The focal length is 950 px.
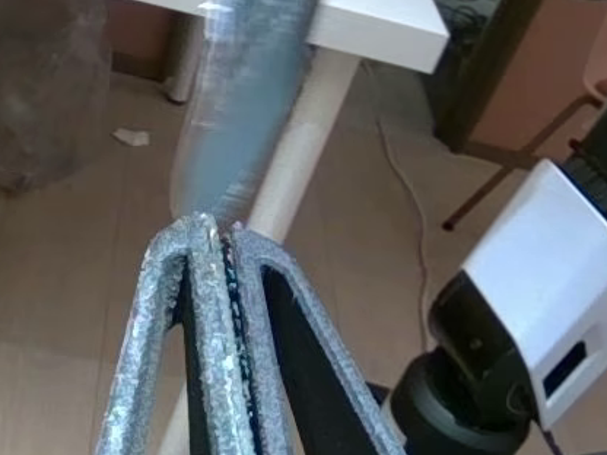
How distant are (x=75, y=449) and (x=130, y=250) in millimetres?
430

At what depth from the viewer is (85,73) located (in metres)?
1.517

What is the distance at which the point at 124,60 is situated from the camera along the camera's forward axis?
1917 mm

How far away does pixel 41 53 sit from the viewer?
1451mm

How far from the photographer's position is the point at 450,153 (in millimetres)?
2201

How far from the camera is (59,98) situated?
1.511 metres

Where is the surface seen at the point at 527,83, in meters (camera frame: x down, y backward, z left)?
(-0.297, -2.110, -0.452)

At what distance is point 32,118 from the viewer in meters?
1.506

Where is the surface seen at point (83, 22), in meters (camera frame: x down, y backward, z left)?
(-0.315, -1.438, 0.339)

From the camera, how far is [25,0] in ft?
4.533

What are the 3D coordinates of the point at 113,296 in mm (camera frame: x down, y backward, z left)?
(108, -1452, 300)

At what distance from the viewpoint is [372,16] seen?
0.716m

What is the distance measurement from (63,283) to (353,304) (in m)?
0.510

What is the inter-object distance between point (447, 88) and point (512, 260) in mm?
1732

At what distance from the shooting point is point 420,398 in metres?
0.589
